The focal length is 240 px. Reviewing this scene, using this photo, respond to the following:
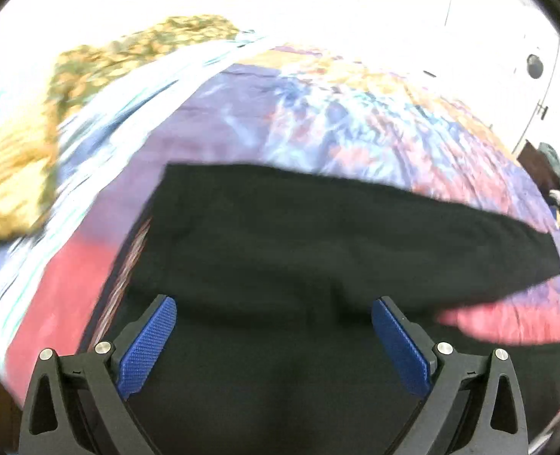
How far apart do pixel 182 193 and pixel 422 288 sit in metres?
0.28

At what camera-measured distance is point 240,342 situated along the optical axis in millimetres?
166

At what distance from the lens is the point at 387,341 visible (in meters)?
0.09

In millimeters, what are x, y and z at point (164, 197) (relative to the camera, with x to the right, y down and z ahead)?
(-132, -35, 246)

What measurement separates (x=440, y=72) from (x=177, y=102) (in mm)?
2262

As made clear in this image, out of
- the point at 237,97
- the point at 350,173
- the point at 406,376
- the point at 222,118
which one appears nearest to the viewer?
the point at 406,376

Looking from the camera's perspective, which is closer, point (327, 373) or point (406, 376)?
point (406, 376)

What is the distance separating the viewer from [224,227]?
23.3 centimetres

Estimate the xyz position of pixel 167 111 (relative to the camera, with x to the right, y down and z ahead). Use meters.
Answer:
(-0.216, -0.226, 0.380)

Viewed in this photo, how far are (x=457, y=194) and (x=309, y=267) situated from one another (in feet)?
1.13

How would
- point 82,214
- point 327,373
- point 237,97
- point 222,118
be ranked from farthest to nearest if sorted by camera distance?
point 237,97 → point 222,118 → point 82,214 → point 327,373

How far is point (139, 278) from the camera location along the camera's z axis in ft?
0.61

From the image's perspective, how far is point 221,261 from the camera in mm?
206

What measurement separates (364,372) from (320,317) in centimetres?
6.3

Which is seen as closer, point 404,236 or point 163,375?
point 163,375

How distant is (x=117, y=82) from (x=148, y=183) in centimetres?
33.4

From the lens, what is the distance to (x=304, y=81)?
22.14 inches

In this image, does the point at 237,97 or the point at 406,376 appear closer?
the point at 406,376

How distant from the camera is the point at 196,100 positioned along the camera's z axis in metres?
0.42

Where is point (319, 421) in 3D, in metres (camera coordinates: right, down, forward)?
(0.031, 0.144, 0.129)

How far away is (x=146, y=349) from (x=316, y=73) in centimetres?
81.6

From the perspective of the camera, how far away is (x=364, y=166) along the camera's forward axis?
1.128 feet

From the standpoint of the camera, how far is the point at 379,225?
25.6cm
